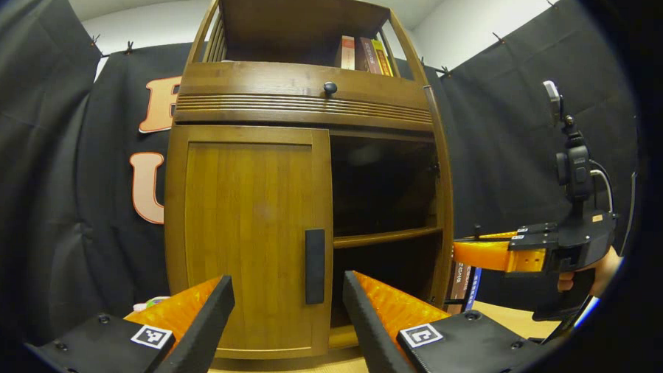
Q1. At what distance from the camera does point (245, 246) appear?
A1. Its depth is about 33.3 cm.

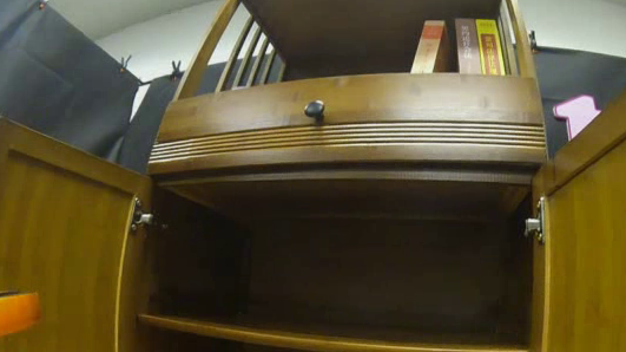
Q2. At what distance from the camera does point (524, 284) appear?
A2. Its depth is about 39.9 cm.

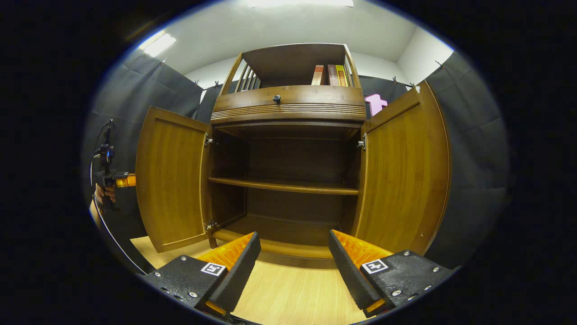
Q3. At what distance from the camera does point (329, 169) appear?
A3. Its depth is about 75.6 cm.

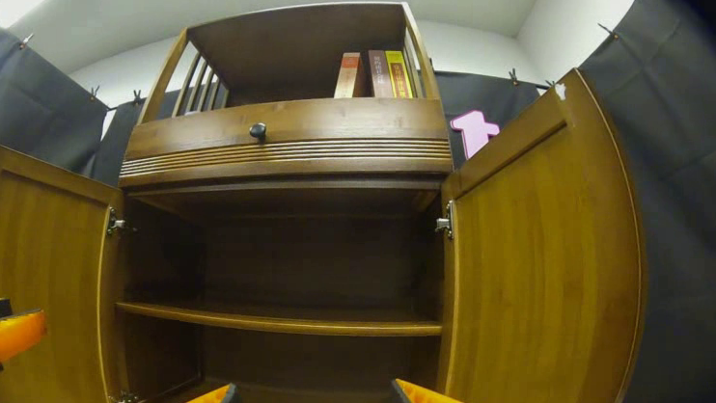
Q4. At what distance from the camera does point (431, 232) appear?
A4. Its depth is about 52.4 cm.

